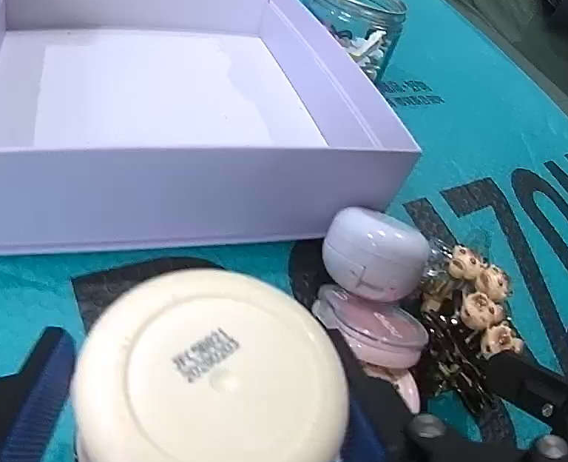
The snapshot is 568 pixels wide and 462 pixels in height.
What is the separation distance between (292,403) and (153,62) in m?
0.277

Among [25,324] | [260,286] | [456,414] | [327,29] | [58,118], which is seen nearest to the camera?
[260,286]

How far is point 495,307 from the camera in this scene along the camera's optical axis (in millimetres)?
197

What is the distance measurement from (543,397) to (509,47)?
0.708 m

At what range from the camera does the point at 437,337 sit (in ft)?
0.651

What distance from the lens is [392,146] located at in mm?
232

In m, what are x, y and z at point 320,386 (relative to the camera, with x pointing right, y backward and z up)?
(0.008, -0.084, -0.030)

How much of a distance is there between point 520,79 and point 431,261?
1.372 ft

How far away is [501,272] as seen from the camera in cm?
21.0

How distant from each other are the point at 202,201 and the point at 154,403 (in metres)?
0.122

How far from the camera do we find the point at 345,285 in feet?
0.662

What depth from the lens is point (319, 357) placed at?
88 mm

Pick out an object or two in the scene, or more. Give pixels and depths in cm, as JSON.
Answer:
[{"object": "open lavender box", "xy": [133, 197], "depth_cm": 17.1}, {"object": "teal mat", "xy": [540, 151], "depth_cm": 40.9}, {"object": "cream bottle", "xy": [211, 389], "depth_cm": 7.7}]

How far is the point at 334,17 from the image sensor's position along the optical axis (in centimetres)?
29.5

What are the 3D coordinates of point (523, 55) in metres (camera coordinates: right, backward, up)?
(0.451, -0.703, 0.303)

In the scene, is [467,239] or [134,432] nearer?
[134,432]

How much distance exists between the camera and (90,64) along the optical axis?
0.273 m

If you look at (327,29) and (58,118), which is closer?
(58,118)
